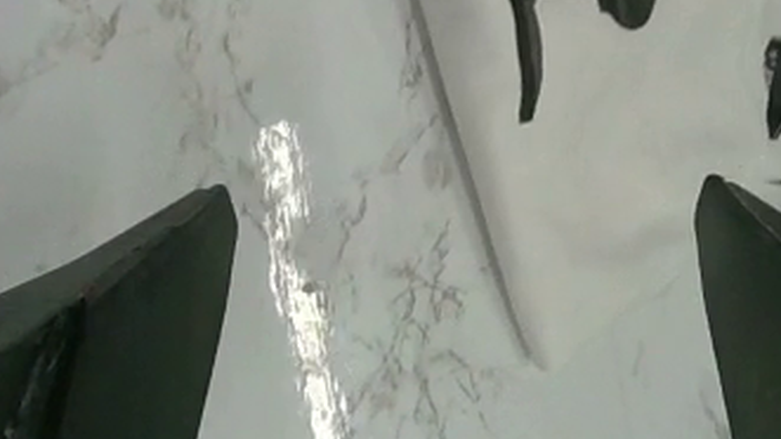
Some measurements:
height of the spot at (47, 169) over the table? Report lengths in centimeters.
It's 0.0cm up.
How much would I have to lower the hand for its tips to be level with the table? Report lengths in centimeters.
The tips are 10.2cm up.
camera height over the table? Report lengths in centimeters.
The camera is at 20.6cm.
